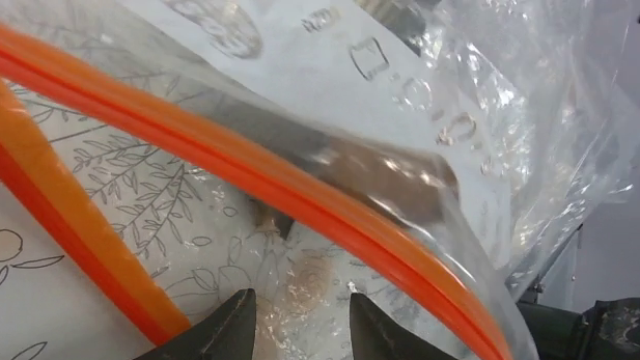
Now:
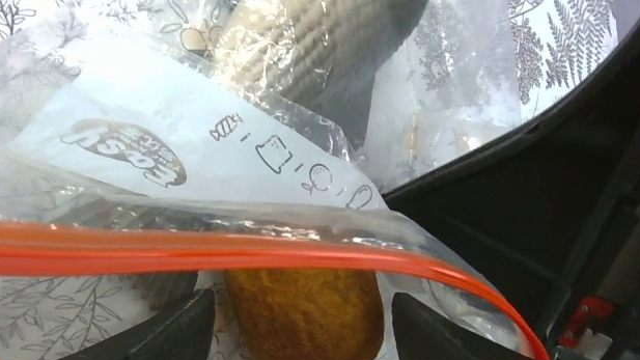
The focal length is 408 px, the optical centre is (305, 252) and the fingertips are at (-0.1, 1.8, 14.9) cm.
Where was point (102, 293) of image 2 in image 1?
[188, 169]
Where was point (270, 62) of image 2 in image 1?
out of view
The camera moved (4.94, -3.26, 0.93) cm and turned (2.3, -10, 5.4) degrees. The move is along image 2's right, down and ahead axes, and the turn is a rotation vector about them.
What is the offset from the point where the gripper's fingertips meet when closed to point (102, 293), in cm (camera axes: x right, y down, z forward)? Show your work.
Match in image 1: (188, 169)
Lens distortion: small
Corrected for the turn = (188, 169) rotated by (-2.3, 10, -5.4) degrees = (256, 196)
Shift in x = 256 - 102 = 154 px
Pixels from centre = 256 - 305 = -49 px
Depth = (focal length × move right - pixels from centre × move ahead) / shift = (408 × 4.94 - (-49) × 0.93) / 154 = (2015.52 - (-45.57)) / 154 = 2061.09 / 154 = 13.4 cm
Right of the camera = (x - centre x) × depth / focal length = (102 - 305) × 13.4 / 408 = -6.7 cm
Down from the camera = (y - centre y) × depth / focal length = (293 - 252) × 13.4 / 408 = 1.3 cm
From the fingertips = (right, down, depth) - fingertips = (-6.7, 1.3, 13.4) - (-0.1, 1.8, 14.9) = (-6.6, -0.5, -1.5) cm
Between the fingers? no
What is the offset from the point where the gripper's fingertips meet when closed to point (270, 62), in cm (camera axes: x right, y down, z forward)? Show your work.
Match in image 1: out of view, so can't triangulate
Depth ≈ 13.1 cm
Right of the camera = (x - centre x) × depth / focal length = (270 - 305) × 13.1 / 408 = -1.1 cm
Down from the camera = (y - centre y) × depth / focal length = (62 - 252) × 13.1 / 408 = -6.1 cm
From the fingertips = (right, down, depth) - fingertips = (-1.1, -6.1, 13.1) - (-0.1, 1.8, 14.9) = (-1.0, -7.9, -1.8) cm
Between the fingers? no
